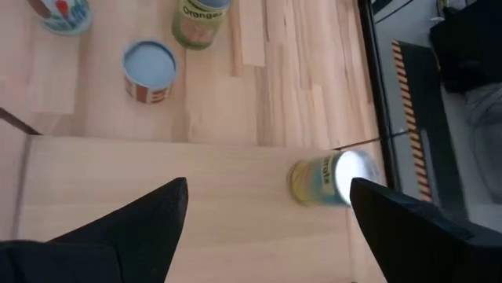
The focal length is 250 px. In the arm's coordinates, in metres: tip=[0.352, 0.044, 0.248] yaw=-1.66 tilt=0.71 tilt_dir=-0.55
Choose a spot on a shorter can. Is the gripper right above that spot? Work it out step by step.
Shorter can: at (321, 176)
Going straight down, the gripper lands at: (187, 203)
Gap right in the picture ≈ 0.135 m
Gap up in the picture ≈ 0.030 m
Picture right, in the arm's axes = (cos(yaw), sin(yaw)) = (cos(-1.66), sin(-1.66)) = (-0.089, -0.996)
Picture up, in the arm's axes = (-sin(yaw), cos(yaw)) = (0.996, -0.089)
Move = gap right * picture right + gap up * picture up = 0.135 * (-0.089, -0.996) + 0.030 * (0.996, -0.089) = (0.018, -0.137) m
New position = tip + move = (0.352, 0.044) + (0.018, -0.137) = (0.370, -0.093) m
Distance to move = sqrt(0.018^2 + (-0.137)^2) = 0.138 m
Lined up (within 0.02 m)? 0.138 >= 0.02, so no
